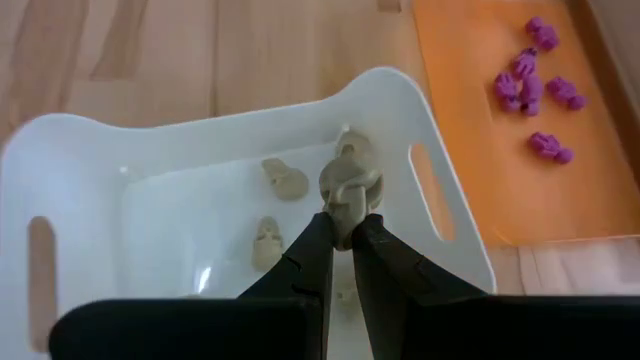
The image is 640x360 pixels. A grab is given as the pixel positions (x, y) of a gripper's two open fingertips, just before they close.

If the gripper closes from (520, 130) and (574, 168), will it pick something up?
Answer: Yes

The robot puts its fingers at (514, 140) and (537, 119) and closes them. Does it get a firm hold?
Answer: No

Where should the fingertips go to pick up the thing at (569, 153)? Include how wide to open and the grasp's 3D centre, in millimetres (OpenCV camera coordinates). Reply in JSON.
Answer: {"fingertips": [[526, 166], [567, 136]], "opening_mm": 55, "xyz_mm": [189, -22, 266]}

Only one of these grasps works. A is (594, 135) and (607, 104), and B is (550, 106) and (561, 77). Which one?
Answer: B

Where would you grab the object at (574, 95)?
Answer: [[556, 122], [562, 68]]

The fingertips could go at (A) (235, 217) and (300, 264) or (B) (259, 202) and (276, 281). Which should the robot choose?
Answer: A

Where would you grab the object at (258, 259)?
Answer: [[238, 237], [297, 251]]

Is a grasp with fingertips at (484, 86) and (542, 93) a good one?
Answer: Yes

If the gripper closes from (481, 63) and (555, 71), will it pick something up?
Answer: Yes

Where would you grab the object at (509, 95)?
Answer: [[518, 44], [530, 124]]

